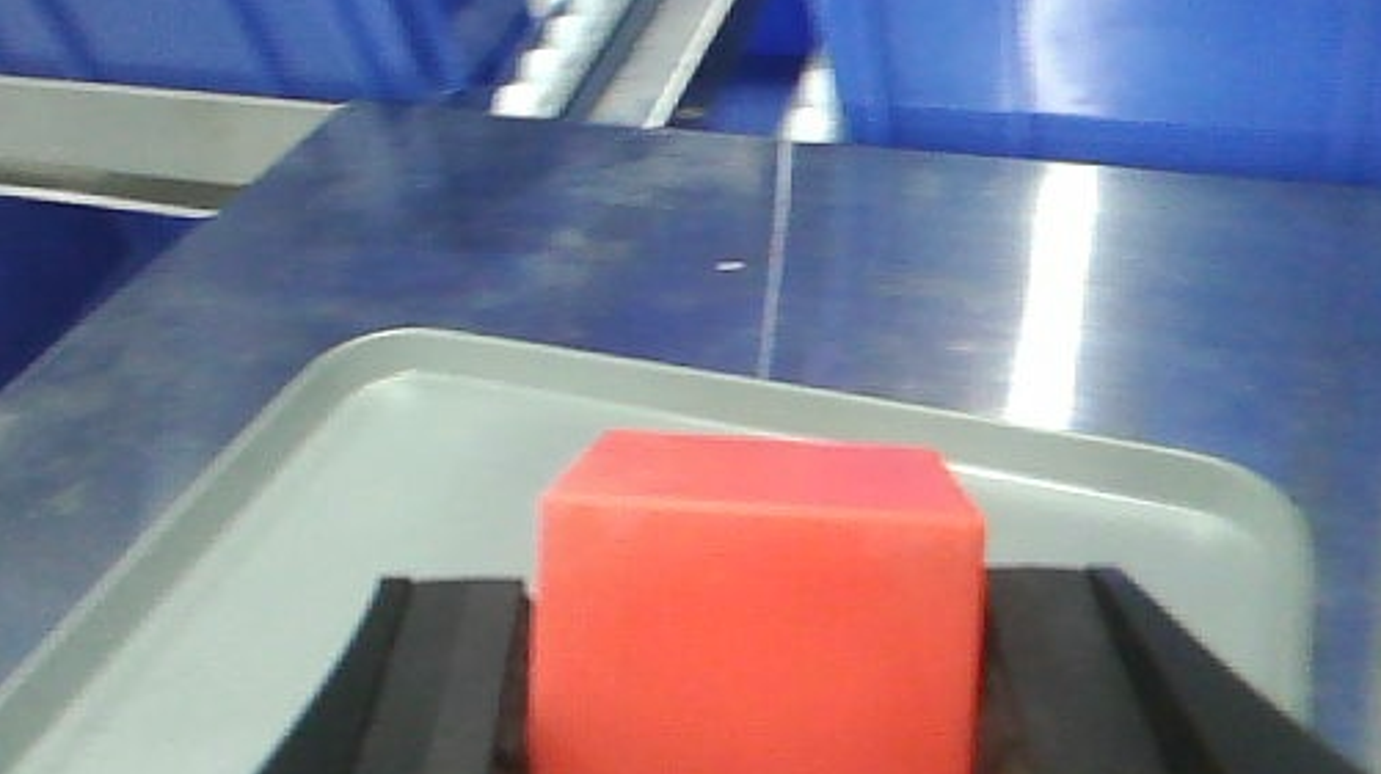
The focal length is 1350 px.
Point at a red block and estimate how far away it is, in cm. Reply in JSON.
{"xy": [756, 714], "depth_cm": 10.6}
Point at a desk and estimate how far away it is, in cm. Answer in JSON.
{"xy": [1247, 345], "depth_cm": 47.4}
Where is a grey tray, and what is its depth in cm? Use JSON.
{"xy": [197, 703], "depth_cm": 40.1}
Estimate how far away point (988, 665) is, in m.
0.11
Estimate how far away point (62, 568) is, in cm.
45.0
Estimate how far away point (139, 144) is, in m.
0.76
